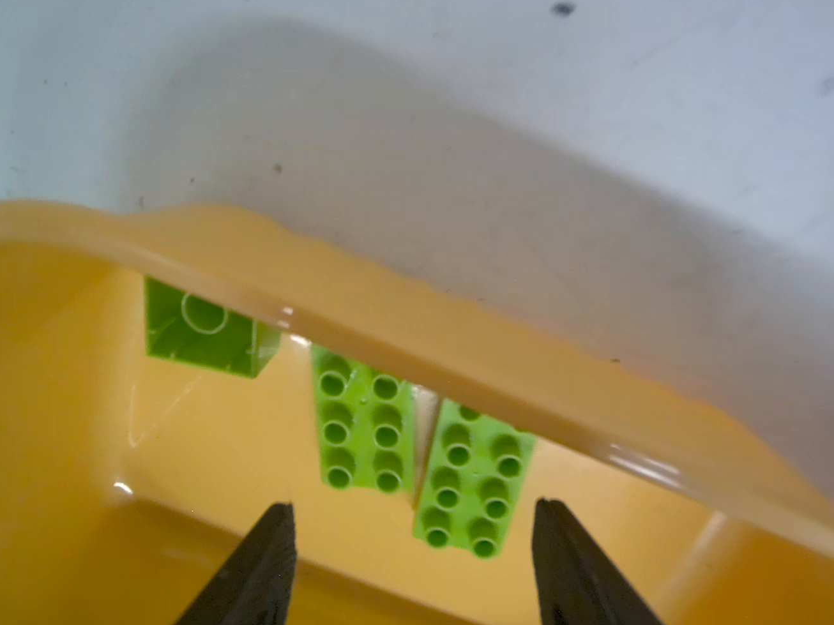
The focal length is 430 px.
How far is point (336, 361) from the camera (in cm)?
13.3
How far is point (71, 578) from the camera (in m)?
0.143
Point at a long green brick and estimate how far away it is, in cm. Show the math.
Position in the image: (479, 449)
Edges: (426, 469), (518, 496)
Span in the image = √((518 − 426)² + (496 − 469)²) = 96 px
Physical span ≈ 3.1 cm
Depth = focal length × physical span ÷ span in the image = 430 × 3.1 ÷ 96 = 13.9 cm
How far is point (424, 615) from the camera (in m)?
0.179
